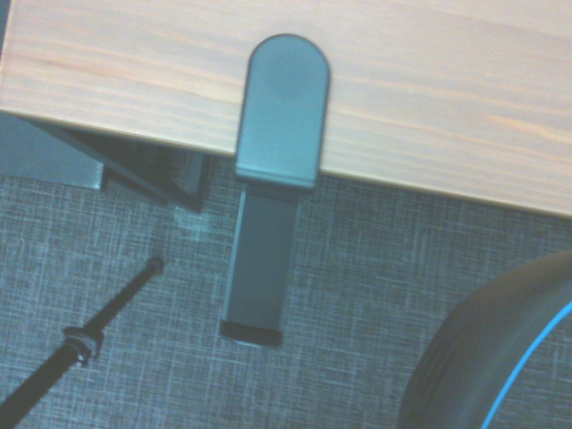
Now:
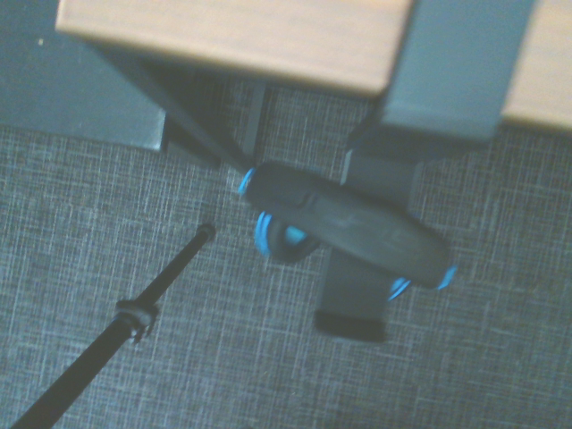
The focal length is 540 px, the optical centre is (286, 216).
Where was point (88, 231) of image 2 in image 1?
[39, 264]
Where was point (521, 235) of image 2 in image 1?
[449, 267]
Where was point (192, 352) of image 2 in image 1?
[141, 383]
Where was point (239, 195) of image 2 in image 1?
[187, 230]
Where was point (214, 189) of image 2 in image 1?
[163, 225]
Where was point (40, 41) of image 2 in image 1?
out of view
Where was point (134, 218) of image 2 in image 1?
[84, 252]
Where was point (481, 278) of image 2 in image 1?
[414, 307]
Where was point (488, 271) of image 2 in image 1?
[420, 300]
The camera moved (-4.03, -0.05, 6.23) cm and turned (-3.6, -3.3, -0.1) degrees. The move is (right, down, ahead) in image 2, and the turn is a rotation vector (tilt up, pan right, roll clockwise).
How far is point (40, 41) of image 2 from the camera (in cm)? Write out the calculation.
Same point in image 1: out of view, so can't triangulate
Depth ≈ 47.1 cm
